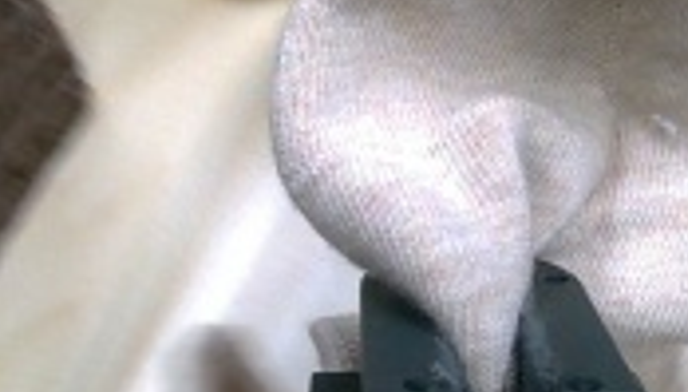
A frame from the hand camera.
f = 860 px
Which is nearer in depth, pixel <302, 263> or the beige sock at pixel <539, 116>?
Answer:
the beige sock at pixel <539, 116>
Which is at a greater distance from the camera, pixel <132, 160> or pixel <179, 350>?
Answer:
pixel <132, 160>
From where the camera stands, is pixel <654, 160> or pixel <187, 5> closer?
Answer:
pixel <654, 160>
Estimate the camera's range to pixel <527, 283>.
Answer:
about 10.0 centimeters
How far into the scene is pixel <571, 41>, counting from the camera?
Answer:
about 10.3 centimeters
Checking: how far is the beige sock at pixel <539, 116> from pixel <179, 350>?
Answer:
about 11.3 centimeters
